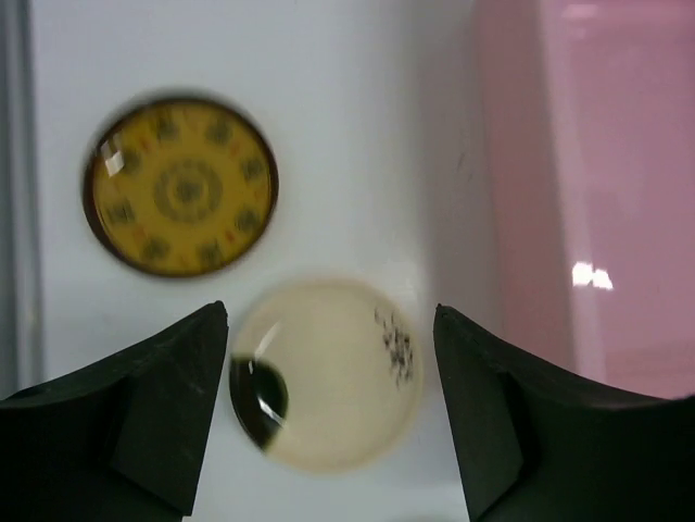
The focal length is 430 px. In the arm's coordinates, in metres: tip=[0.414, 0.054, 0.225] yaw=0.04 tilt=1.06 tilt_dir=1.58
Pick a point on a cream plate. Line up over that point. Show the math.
Cream plate: pixel (327, 370)
Spot straight below the gripper: (332, 331)
Gap right in the picture ≈ -0.004 m
Gap up in the picture ≈ -0.031 m
Picture right, in the arm's axes = (cos(yaw), sin(yaw)) = (cos(0.04), sin(0.04)) = (0.999, 0.040)
Picture up, in the arm's axes = (-sin(yaw), cos(yaw)) = (-0.040, 0.999)
Move = gap right × picture right + gap up × picture up = -0.004 × (0.999, 0.040) + (-0.031) × (-0.040, 0.999) = (-0.003, -0.031) m
Goal = tip + move = (0.414, 0.054) + (-0.003, -0.031) = (0.411, 0.023) m
Length of the move = √((-0.003)² + (-0.031)²) = 0.031 m
Lined up before moving (within 0.02 m)? 0.031 ≥ 0.02, so no
